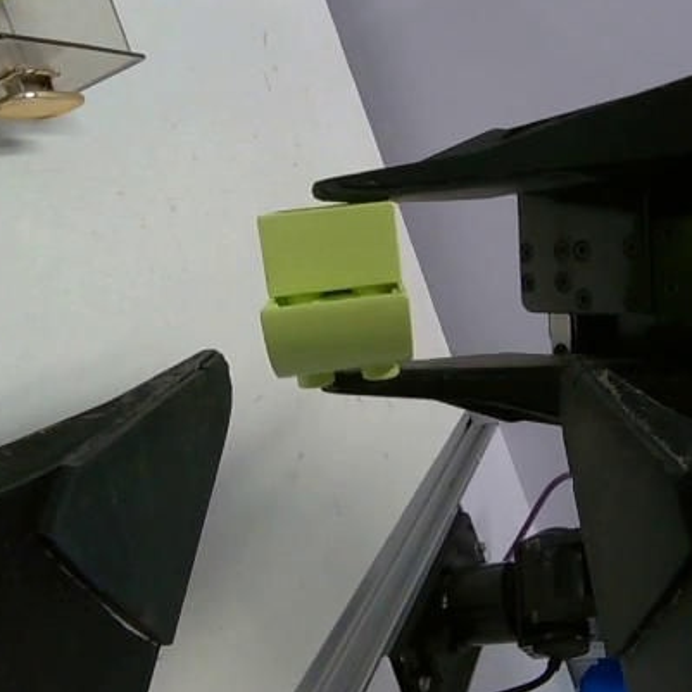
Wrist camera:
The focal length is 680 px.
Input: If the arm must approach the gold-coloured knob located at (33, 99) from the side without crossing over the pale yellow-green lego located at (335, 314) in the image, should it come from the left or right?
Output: Left.
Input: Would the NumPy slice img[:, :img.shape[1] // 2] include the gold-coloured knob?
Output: Yes.
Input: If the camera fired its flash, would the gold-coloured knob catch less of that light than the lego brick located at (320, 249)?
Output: Yes.
